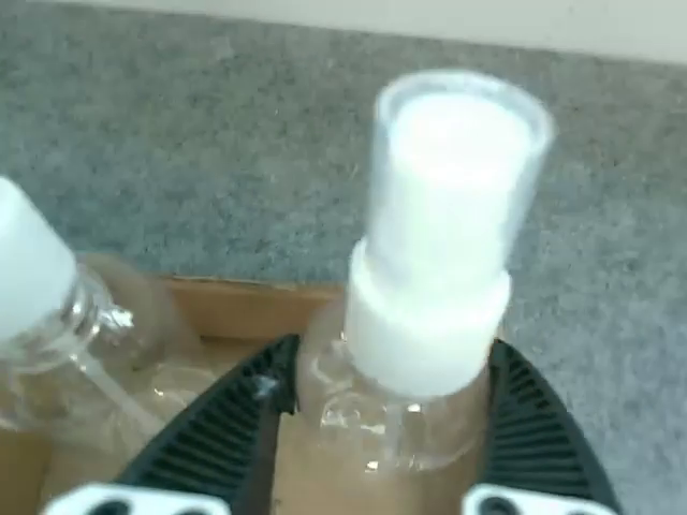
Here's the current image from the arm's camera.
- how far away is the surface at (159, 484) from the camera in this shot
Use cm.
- 7.7 cm or so.
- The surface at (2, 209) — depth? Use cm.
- 7.0 cm.
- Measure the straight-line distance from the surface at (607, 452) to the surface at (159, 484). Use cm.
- Best guess: 16.0 cm.
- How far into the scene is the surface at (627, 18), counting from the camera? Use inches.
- 10.4 in from the camera.
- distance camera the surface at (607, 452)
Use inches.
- About 6.9 in from the camera.
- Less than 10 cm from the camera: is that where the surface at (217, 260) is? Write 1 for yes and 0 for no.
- 0
